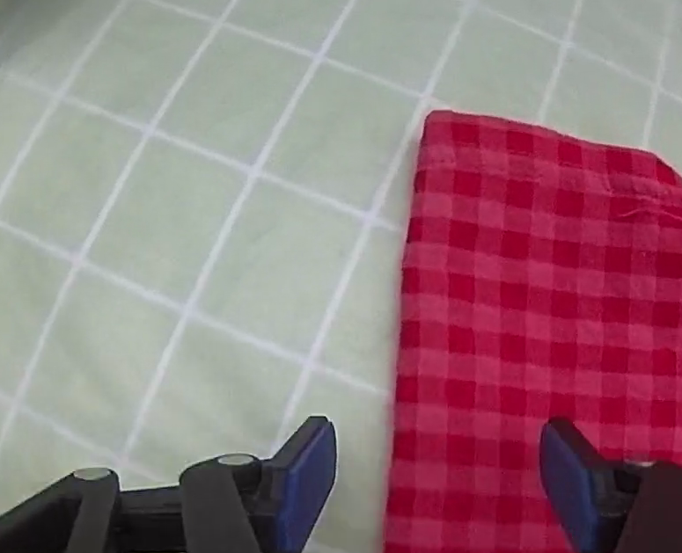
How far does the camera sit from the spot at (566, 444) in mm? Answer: approximately 118 millimeters
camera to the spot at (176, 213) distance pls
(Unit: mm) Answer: approximately 192 millimeters
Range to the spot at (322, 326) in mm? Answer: approximately 185 millimeters
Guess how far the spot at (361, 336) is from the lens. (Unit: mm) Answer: approximately 184 millimeters
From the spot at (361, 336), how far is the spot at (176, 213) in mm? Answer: approximately 66 millimeters
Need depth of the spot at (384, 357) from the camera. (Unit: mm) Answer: approximately 183 millimeters
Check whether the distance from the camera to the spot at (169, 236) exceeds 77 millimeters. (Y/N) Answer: Y
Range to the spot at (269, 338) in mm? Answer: approximately 183 millimeters
